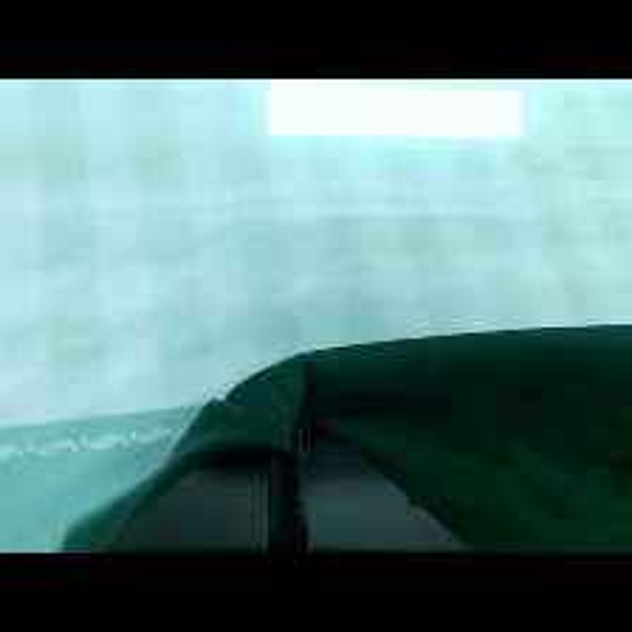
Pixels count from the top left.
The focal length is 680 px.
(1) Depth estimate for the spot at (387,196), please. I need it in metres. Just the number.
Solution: 0.641
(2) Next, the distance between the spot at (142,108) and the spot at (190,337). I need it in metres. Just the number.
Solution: 0.215
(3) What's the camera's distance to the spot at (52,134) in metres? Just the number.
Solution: 0.559
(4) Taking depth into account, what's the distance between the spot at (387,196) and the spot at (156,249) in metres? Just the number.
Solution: 0.227
